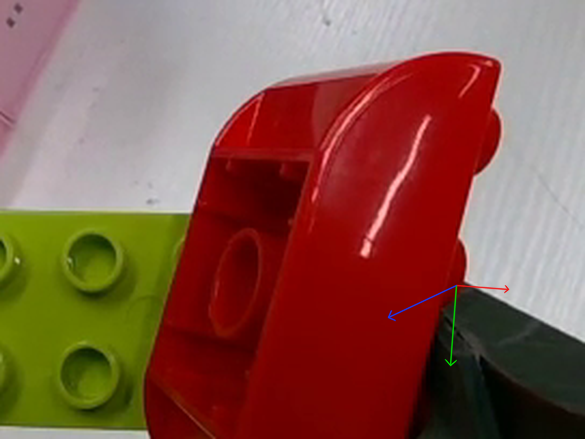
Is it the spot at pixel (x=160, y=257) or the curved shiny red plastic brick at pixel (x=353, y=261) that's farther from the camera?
spot at pixel (x=160, y=257)
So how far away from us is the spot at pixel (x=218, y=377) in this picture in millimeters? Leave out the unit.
99
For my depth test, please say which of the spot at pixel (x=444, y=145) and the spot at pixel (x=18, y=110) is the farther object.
spot at pixel (x=18, y=110)
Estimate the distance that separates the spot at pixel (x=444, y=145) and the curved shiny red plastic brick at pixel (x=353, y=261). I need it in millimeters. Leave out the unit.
16
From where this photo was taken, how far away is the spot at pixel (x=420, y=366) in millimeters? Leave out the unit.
91
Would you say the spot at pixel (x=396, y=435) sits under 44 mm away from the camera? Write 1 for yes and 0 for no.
0
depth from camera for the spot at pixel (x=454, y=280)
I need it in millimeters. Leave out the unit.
105
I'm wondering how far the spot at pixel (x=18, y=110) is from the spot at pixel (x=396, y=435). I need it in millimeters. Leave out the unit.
305
